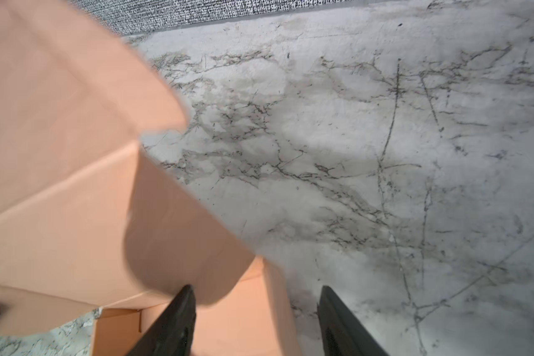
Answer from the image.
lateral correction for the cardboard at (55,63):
Left 1.7 inches.
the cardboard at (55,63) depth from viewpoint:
1.7 inches.
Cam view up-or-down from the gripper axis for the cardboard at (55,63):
Up.
